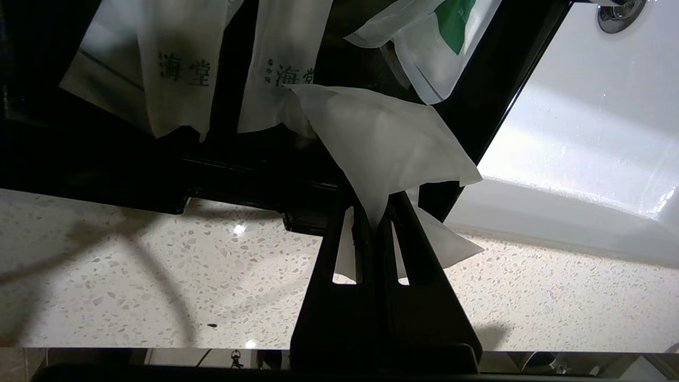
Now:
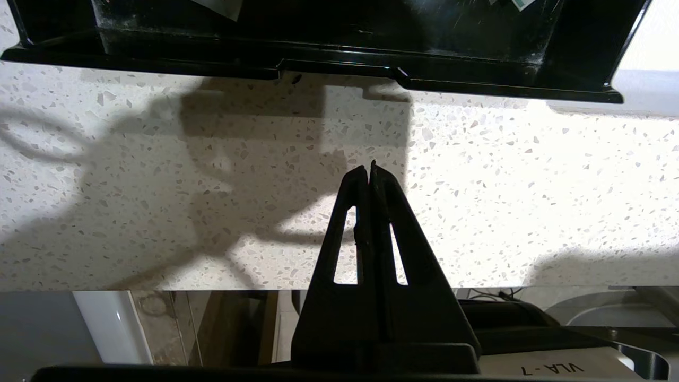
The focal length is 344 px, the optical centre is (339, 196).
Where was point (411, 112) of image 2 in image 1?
hidden
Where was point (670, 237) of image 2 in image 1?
[485, 318]
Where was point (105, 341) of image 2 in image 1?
out of view
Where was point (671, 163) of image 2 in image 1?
[489, 267]
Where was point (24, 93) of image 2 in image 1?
out of view
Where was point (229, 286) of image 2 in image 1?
[105, 343]
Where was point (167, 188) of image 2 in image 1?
[52, 253]
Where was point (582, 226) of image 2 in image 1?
hidden
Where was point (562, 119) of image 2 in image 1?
hidden
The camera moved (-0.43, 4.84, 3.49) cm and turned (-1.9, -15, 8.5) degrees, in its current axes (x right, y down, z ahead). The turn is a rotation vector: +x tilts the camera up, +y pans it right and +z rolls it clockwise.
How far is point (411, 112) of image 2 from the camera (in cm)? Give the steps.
In image 1: hidden, so can't triangulate
Estimated depth ≈ 18.0 cm
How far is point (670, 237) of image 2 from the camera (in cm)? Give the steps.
In image 1: (485, 318)
Lens distortion: small
With the camera's turn undone = (485, 318) rotated by (1.9, 15, -8.5) degrees = (625, 291)
Disparity in y = 291 - 237 = 54 px
Pixels from centre = 291 - 196 = 95 px
Depth = (focal length × move down - pixels from centre × move ahead) / disparity = (344 × 4.84 - 95 × 3.49) / 54 = (1664.96 - 331.55) / 54 = 1333.41 / 54 = 24.7 cm
